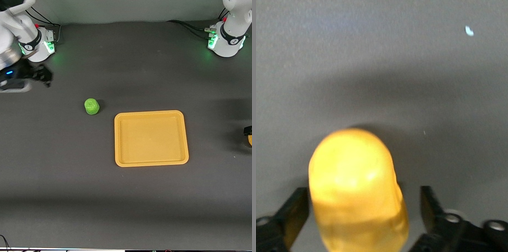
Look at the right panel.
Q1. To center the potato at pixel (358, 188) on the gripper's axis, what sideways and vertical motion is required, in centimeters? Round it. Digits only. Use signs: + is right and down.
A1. (+0, -3)

